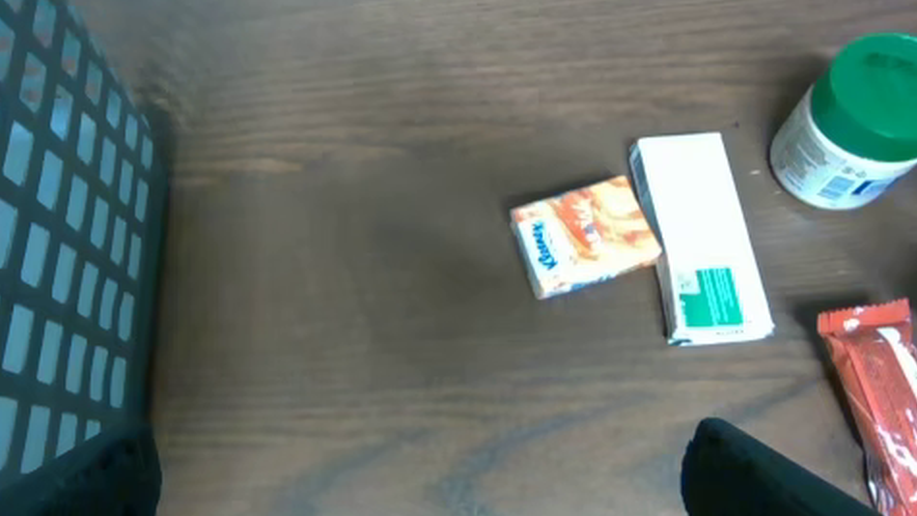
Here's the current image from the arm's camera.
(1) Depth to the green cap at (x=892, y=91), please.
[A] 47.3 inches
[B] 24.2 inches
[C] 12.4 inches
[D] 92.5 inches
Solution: [C] 12.4 inches
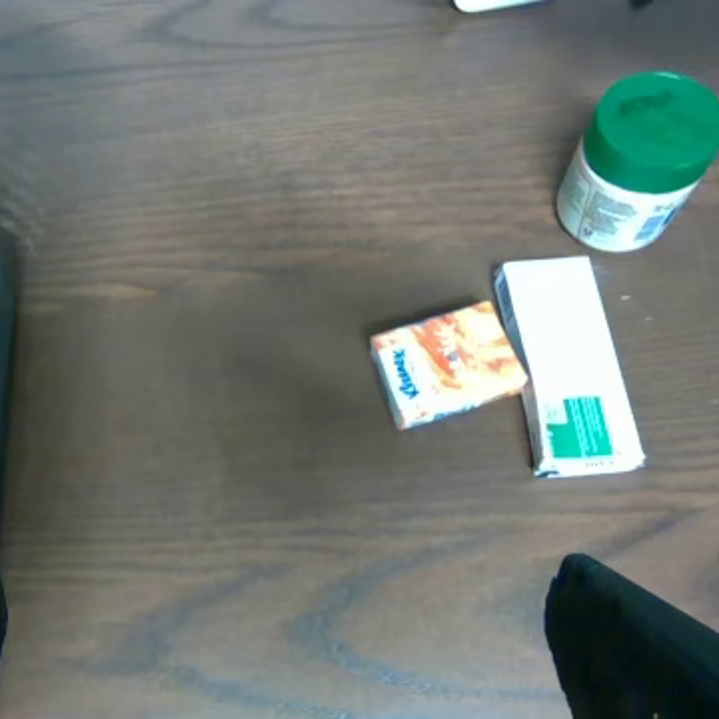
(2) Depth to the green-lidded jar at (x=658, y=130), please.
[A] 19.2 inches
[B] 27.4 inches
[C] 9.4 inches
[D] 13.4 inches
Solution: [D] 13.4 inches
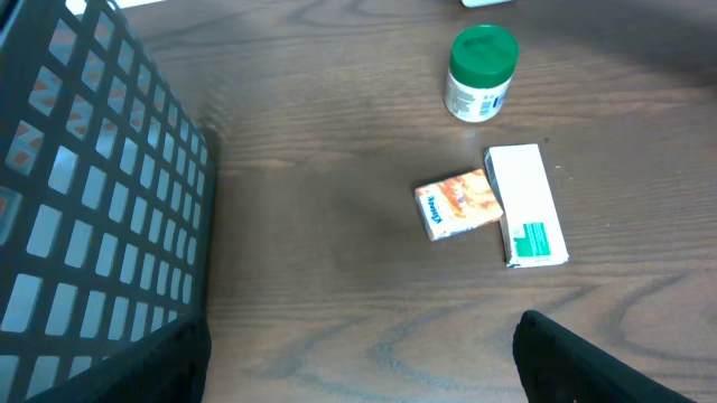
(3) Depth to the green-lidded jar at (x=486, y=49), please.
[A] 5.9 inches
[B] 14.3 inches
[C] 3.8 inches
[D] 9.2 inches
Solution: [B] 14.3 inches
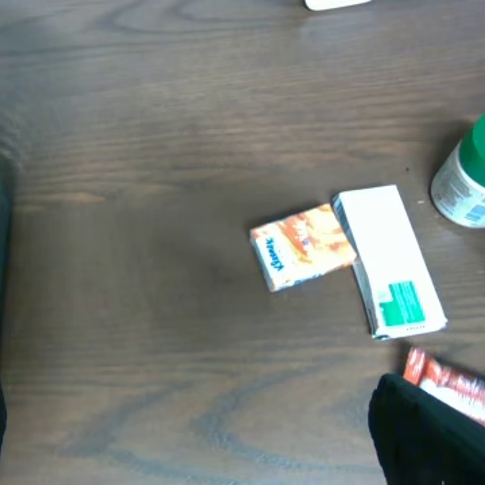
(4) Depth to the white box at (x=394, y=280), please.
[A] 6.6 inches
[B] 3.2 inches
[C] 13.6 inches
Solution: [C] 13.6 inches
